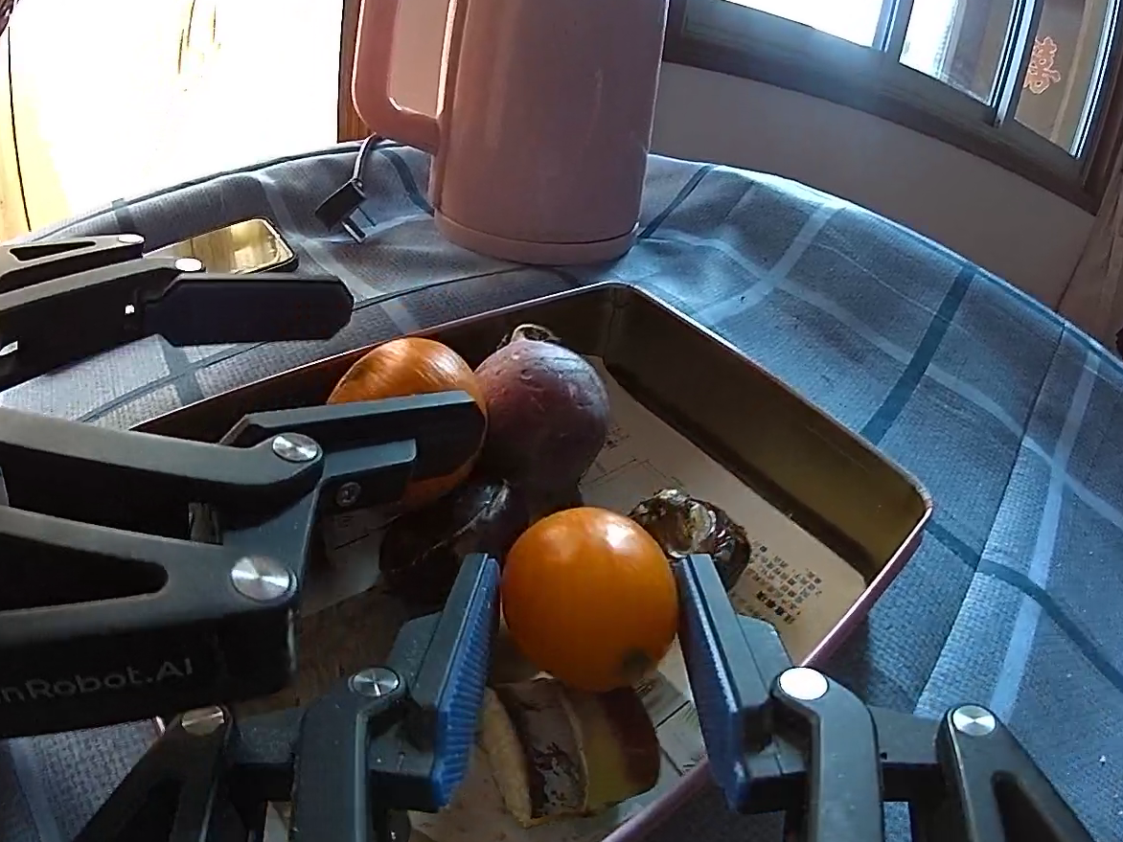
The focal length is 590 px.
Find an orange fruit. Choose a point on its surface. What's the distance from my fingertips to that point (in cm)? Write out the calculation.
Where the fingertips would meet: at (587, 579), depth ~ 12.9 cm
Orange fruit: at (588, 589), depth ~ 10.4 cm
Forward = object depth - fingertip depth = 10.4 - 12.9 = -2.5 cm
Right of the fingertips ~ 0.0 cm
Down from the fingertips ~ -0.5 cm
Total distance = sqrt(forward**2 + right**2 + down**2) = sqrt((-2.5)**2 + 0.0**2 + (-0.5)**2) = 2.5 cm
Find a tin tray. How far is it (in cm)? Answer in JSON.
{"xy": [813, 468], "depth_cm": 19.1}
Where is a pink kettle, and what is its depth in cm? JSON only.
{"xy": [536, 140], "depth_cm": 31.0}
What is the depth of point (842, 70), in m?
1.06
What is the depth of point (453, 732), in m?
0.07
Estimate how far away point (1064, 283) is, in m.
1.64
